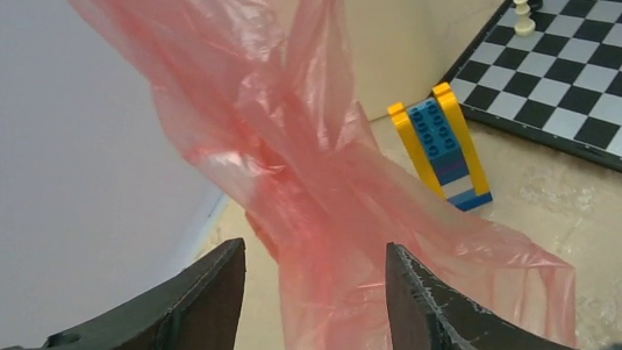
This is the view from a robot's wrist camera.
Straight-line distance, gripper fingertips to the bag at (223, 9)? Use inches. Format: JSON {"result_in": 4}
